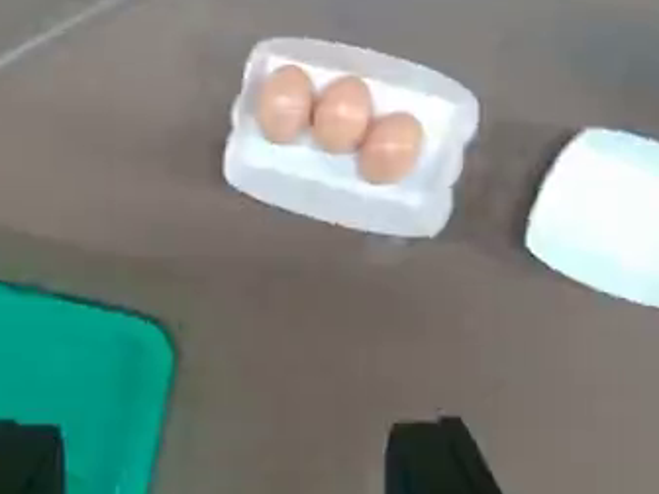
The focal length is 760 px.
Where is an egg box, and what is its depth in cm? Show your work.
Position in the image: (301, 179)
Edges: (233, 103), (461, 168)
Span in the image = sqrt((461 - 233)^2 + (168 - 103)^2) = 237 px
Physical span: about 17.4 cm
Depth = focal length * physical span / span in the image = 760 * 17.4 / 237 = 55.8 cm
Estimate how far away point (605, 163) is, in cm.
55.4
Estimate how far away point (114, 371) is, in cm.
62.7
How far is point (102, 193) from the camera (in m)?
0.596
